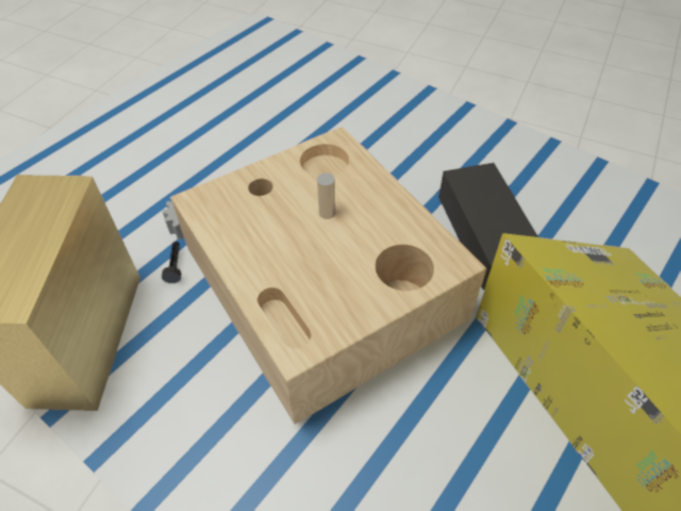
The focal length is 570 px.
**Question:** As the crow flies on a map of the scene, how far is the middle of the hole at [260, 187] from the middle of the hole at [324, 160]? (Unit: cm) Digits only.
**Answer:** 4

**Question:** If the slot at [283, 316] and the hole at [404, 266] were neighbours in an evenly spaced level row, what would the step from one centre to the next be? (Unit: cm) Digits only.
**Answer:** 7

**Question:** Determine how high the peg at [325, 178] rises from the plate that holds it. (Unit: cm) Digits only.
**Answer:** 3

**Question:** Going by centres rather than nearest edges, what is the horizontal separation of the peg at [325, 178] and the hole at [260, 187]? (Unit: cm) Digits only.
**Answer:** 5

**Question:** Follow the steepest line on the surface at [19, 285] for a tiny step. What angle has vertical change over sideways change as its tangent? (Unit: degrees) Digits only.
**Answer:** 0

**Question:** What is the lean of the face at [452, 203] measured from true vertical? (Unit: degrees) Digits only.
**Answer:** 1

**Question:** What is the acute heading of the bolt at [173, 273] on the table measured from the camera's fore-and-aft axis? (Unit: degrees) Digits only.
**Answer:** 4

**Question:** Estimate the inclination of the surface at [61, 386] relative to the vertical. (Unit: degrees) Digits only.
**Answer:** 0

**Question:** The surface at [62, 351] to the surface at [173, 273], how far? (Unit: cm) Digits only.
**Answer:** 9

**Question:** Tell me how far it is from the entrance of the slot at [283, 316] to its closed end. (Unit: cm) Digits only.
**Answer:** 1

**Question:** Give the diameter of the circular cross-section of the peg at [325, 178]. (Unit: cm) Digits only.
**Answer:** 1

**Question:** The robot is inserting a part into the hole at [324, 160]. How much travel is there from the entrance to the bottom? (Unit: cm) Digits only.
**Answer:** 1

